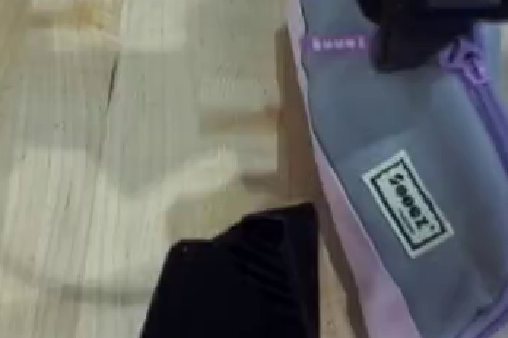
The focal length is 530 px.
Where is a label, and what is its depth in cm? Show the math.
Position in the image: (413, 214)
Edge pixels: (383, 163), (433, 247)
Span in the image = √((433 - 383)² + (247 - 163)²) = 98 px
Actual span ≈ 3.8 cm
Depth = focal length · actual span / span in the image = 530 · 3.8 / 98 = 20.6 cm
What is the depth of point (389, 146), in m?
0.212
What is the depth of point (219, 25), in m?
0.310
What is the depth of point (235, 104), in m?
0.286
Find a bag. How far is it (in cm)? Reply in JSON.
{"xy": [424, 158], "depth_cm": 20.3}
